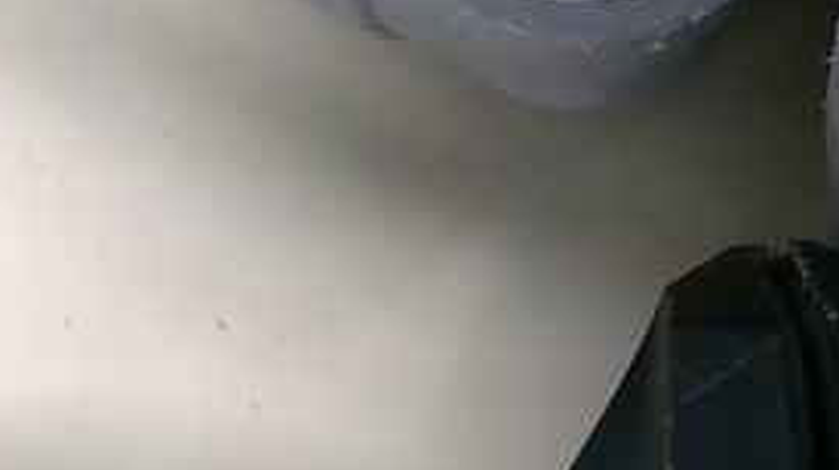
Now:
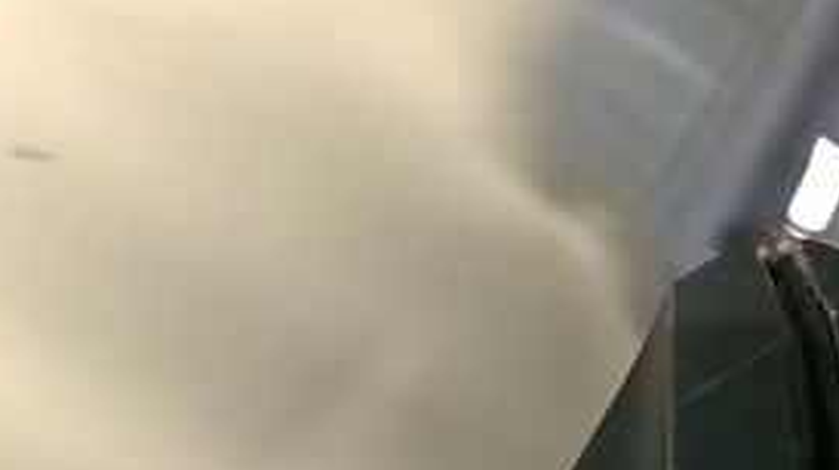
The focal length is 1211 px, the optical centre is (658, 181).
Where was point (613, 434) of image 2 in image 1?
on the gripper
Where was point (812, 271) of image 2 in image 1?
on the gripper
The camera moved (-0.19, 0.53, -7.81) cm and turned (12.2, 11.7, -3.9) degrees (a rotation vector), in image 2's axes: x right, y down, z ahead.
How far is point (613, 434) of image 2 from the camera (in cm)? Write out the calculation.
Same point in image 1: it moves with the camera, so can't triangulate
Depth ≈ 7.1 cm
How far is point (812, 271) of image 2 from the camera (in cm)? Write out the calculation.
Same point in image 1: it moves with the camera, so can't triangulate
Depth ≈ 8.3 cm
